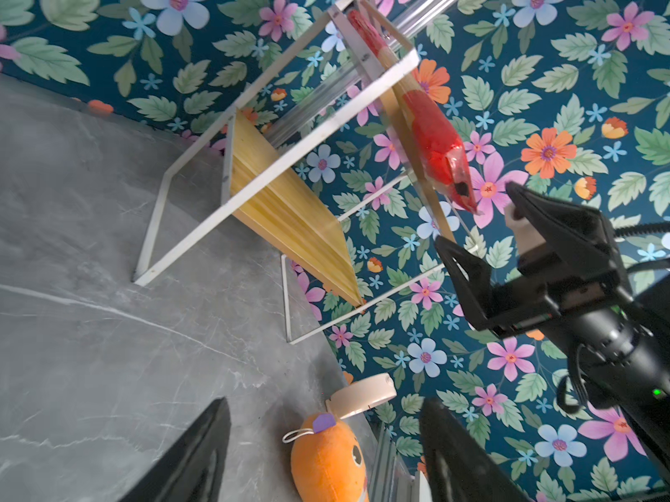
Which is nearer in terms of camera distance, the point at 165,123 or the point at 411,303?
the point at 165,123

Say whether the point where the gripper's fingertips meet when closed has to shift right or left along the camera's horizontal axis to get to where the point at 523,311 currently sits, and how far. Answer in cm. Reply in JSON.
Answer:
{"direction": "right", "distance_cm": 15.8}

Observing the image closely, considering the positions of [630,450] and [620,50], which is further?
[630,450]

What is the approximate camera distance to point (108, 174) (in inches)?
14.11

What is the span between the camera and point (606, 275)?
19.9 centimetres

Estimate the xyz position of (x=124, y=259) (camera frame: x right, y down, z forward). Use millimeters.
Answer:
(-248, 10, 325)

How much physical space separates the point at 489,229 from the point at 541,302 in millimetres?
423

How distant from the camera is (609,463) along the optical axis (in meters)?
0.572

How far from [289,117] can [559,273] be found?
0.631 m

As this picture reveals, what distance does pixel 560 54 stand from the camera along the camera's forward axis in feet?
1.776

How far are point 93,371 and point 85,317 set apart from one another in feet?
0.164

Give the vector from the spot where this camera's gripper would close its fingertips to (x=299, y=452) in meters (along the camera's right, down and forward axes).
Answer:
(-0.044, 0.198, 0.273)

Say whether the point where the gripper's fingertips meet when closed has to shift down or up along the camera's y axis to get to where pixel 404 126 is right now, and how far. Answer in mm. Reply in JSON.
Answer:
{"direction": "up", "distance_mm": 153}

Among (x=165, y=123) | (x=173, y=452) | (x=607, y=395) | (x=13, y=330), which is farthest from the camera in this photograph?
(x=165, y=123)

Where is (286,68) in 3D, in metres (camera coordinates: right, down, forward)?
(-0.097, -0.338, 0.557)

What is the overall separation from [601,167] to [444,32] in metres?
0.395

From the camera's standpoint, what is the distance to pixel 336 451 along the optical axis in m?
0.355

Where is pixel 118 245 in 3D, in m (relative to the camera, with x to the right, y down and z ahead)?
(-0.257, -0.006, 0.326)

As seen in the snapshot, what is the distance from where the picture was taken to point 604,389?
0.798ft

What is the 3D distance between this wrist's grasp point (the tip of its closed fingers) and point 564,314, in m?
0.220

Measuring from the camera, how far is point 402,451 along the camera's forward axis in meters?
0.707

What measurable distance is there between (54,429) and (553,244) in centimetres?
40.2

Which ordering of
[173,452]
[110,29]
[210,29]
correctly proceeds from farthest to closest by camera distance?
1. [210,29]
2. [110,29]
3. [173,452]

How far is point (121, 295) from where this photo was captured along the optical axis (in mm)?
303

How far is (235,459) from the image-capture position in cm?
33.1

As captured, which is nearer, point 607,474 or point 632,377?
point 632,377

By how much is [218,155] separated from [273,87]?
0.183 m
